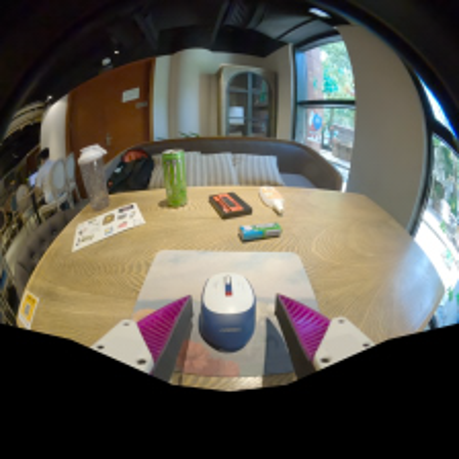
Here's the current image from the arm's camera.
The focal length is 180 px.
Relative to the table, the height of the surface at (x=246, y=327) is 31 mm.
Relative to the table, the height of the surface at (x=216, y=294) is 43 mm.
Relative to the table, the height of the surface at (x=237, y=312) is 45 mm.
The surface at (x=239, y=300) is 45 mm above the table.
